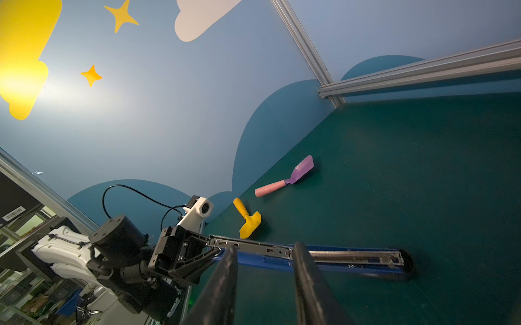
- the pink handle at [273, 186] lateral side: right
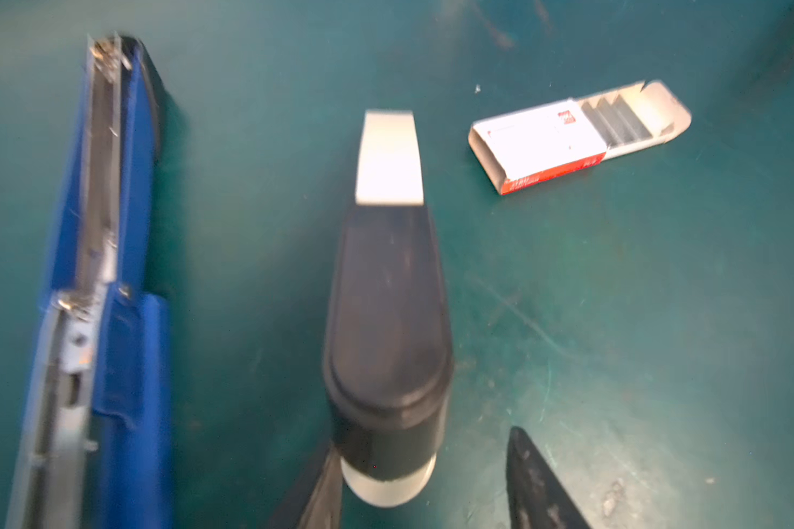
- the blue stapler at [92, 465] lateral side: left
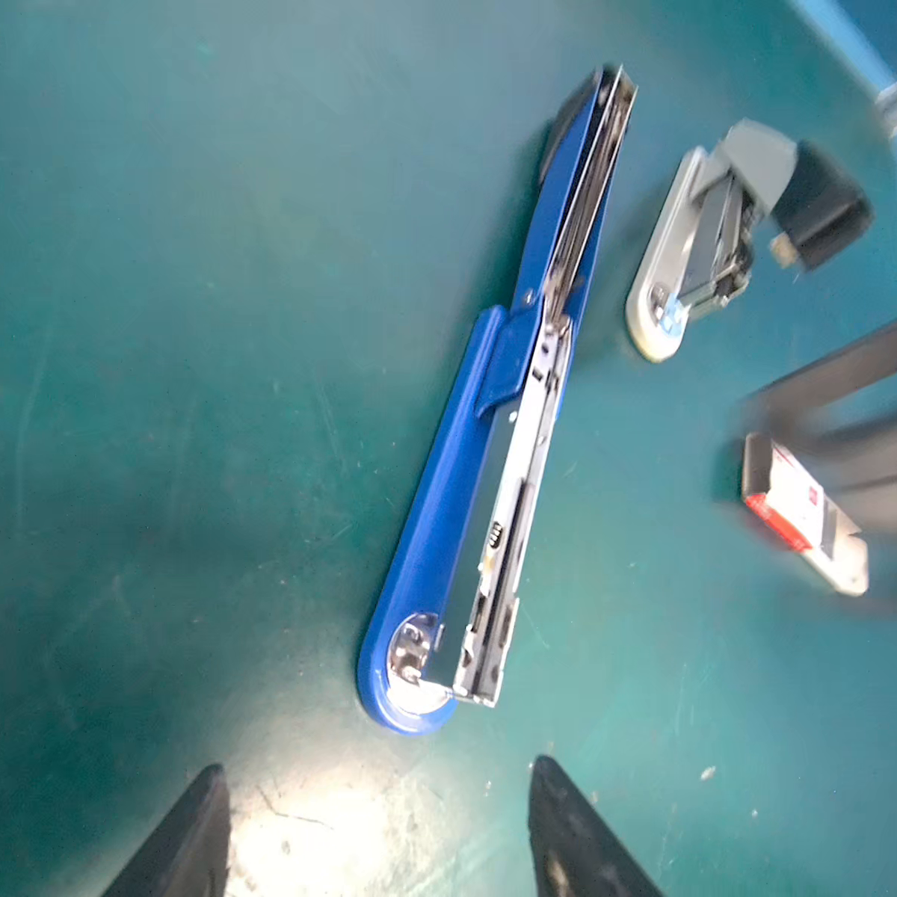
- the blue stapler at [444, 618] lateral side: right
